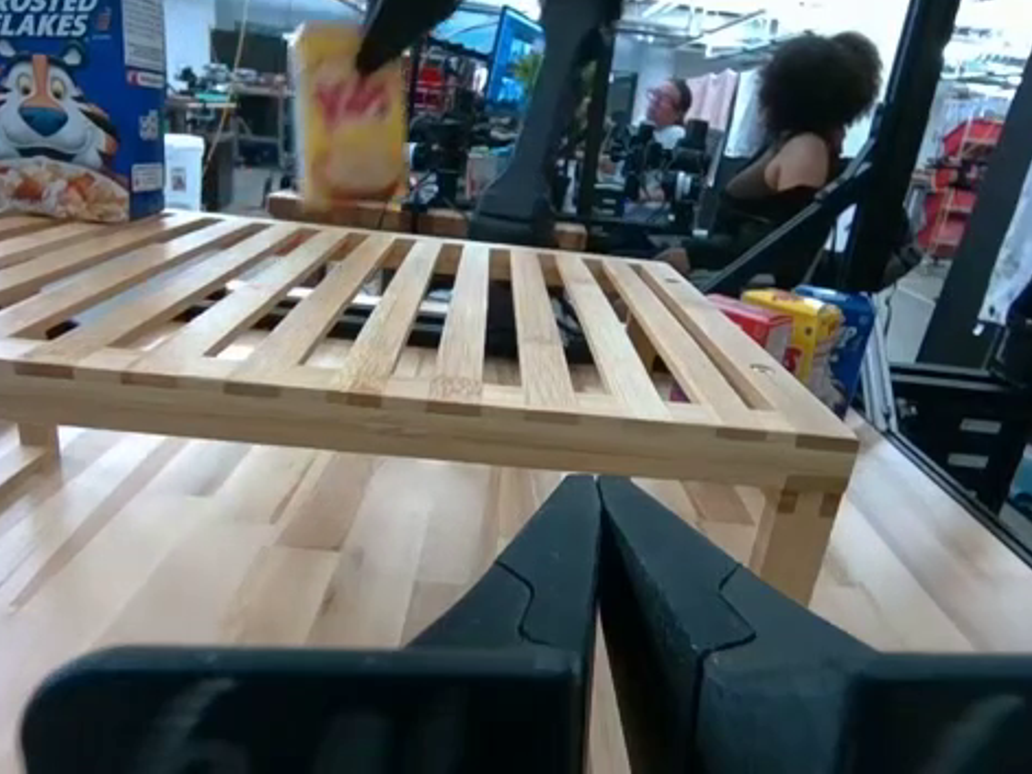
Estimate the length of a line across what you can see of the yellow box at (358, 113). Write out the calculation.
Physical size ≈ 7.2 cm
Opposite edges: (304, 116), (405, 112)
Size in pixels = √((405 − 304)² + (116 − 112)²) = 101 px
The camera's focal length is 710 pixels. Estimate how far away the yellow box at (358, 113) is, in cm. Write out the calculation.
Distance = focal length × physical size / size in pixels = 710 × 7.2 / 101 = 50.6 cm
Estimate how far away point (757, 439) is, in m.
0.204
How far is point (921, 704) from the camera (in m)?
0.035
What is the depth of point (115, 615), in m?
0.335
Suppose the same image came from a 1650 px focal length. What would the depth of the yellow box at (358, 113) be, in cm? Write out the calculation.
Distance = focal length × physical size / size in pixels = 1650 × 7.2 / 101 = 117.6 cm
